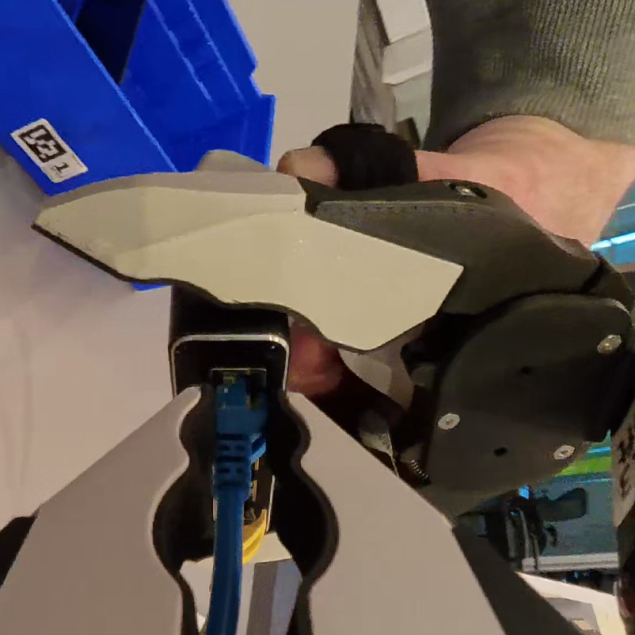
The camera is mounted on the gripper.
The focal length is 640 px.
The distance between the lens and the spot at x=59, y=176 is 0.436 metres.
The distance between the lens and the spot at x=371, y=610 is 0.075 metres.
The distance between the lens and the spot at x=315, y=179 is 0.161 metres.
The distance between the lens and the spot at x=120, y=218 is 0.134 metres.
